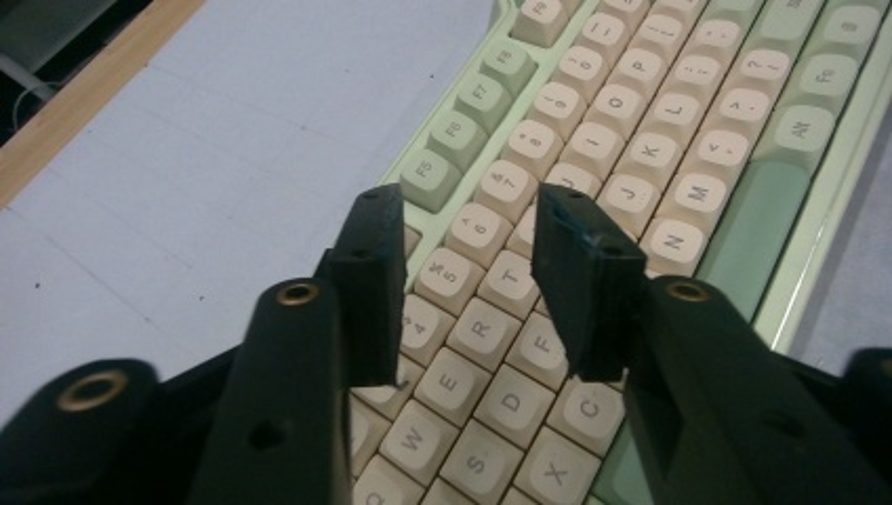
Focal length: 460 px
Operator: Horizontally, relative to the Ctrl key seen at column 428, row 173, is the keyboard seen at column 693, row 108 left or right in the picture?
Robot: right
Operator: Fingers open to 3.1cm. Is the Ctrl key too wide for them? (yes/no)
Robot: no
